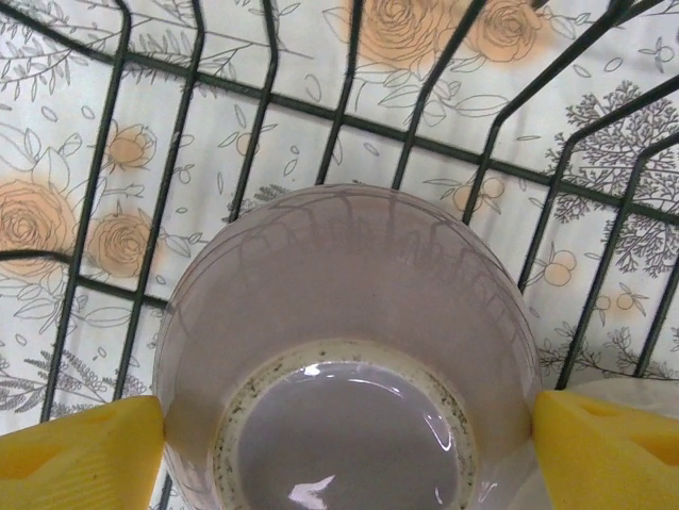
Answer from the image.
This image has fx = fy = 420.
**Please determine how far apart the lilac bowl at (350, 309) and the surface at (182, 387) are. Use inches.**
Best guess: 1.6 inches.

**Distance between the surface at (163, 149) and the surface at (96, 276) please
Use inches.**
Just about 2.3 inches.

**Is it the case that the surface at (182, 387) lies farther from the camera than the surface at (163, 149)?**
No

